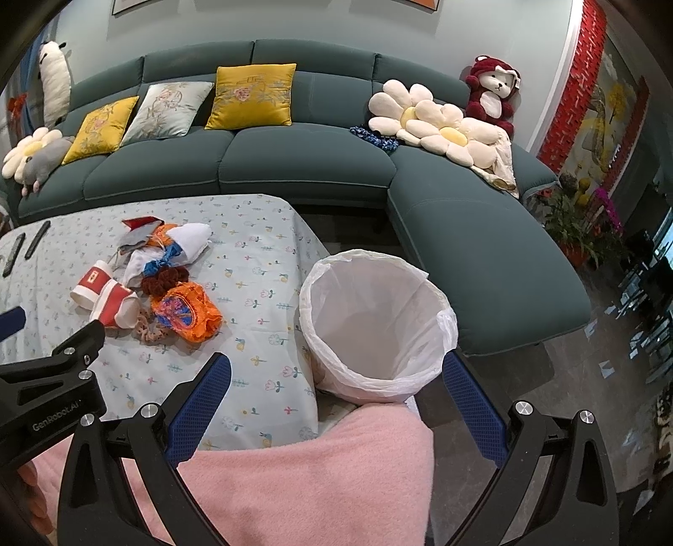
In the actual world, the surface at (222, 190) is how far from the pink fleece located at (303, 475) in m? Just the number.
0.975
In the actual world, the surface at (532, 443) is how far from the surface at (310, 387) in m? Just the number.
0.299
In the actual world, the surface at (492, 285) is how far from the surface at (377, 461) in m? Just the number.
0.569
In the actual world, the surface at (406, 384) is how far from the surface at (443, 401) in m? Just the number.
0.604
